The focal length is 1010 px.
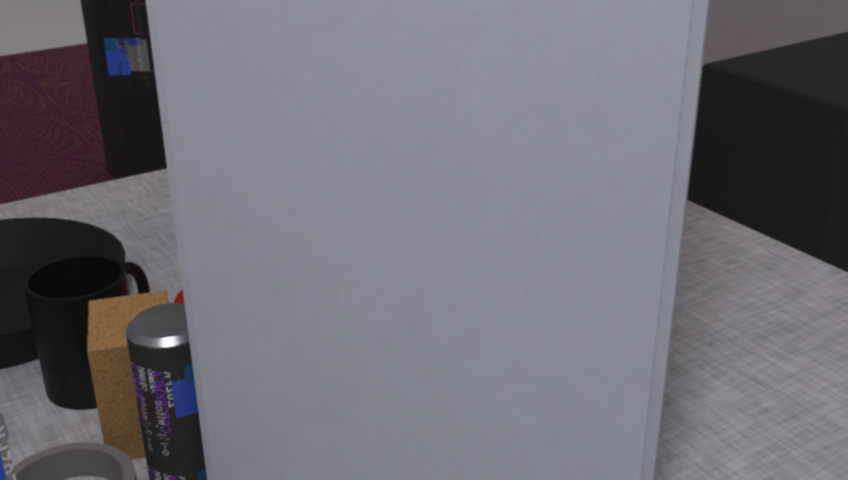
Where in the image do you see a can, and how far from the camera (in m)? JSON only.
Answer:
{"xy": [166, 393], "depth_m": 0.644}

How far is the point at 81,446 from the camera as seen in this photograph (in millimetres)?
711

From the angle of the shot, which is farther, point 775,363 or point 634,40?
point 775,363

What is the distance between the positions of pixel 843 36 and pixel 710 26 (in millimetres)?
1524

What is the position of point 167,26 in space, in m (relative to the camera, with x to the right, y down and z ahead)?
(-0.132, -0.110, 0.516)

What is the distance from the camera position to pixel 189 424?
0.659 meters

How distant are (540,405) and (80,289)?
0.442 meters

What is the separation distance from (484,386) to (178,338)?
0.204 meters

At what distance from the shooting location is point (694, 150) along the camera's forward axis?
160.9 centimetres

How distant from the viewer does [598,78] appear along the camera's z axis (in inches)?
18.34

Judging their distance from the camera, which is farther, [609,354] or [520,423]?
[520,423]

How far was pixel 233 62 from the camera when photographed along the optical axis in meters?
0.515

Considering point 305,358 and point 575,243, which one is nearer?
point 575,243

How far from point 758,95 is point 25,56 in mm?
4296

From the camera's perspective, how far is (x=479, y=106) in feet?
1.601

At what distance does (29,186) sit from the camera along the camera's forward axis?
345.5 cm

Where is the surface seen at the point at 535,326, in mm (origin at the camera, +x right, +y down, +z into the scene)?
(59, 46, 532)

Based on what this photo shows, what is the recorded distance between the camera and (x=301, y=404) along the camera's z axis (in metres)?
0.599
